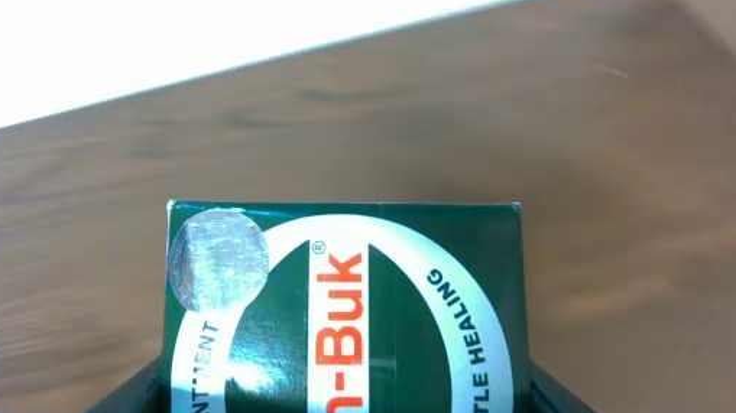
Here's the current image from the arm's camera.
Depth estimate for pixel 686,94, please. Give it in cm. Its depth is about 42.4 centimetres.
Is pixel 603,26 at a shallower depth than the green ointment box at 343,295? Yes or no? no
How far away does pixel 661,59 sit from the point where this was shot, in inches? Maybe 17.7 inches.
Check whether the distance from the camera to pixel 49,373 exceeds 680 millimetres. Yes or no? no
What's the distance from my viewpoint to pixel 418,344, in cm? It's roughly 7.6 centimetres from the lens.
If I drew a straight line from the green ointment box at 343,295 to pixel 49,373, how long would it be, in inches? About 14.3 inches.
